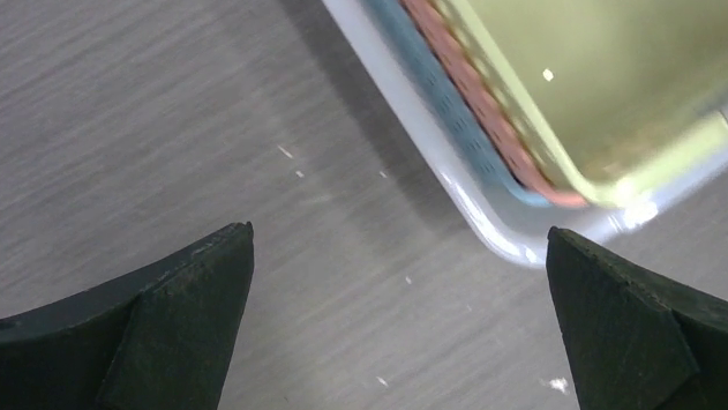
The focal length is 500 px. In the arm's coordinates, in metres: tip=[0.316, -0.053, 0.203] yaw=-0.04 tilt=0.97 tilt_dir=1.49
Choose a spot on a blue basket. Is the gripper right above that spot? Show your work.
Blue basket: at (419, 60)
Going straight down, the gripper lands at: (386, 229)
Offset right in the picture: about 0.014 m
Offset up in the picture: about 0.081 m
Picture right, in the arm's axes = (cos(yaw), sin(yaw)) = (cos(-0.04), sin(-0.04)) = (0.999, -0.040)
Picture up, in the arm's axes = (-sin(yaw), cos(yaw)) = (0.040, 0.999)
Move = offset right * picture right + offset up * picture up = 0.014 * (0.999, -0.040) + 0.081 * (0.040, 0.999) = (0.017, 0.080) m
New position = tip + move = (0.316, -0.053) + (0.017, 0.080) = (0.333, 0.027) m
Length of the move = sqrt(0.017^2 + 0.080^2) = 0.082 m
Lined up (within 0.02 m)? 0.082 >= 0.02, so no
